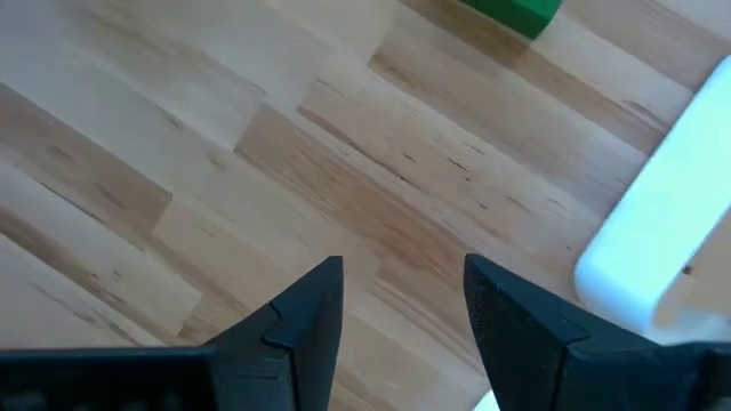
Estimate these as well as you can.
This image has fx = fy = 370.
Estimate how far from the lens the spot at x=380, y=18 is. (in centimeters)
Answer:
The depth of the spot at x=380, y=18 is 23 cm.
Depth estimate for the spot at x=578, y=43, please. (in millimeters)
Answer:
Measured from the camera, the spot at x=578, y=43 is 223 mm away.
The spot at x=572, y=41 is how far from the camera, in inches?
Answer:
The distance from the camera to the spot at x=572, y=41 is 9 in.
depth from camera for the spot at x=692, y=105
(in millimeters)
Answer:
The camera is separated from the spot at x=692, y=105 by 213 mm.
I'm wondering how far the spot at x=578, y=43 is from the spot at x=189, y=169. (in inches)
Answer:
The actual distance between the spot at x=189, y=169 and the spot at x=578, y=43 is close to 10 in.
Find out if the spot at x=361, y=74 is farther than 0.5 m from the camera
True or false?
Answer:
False.
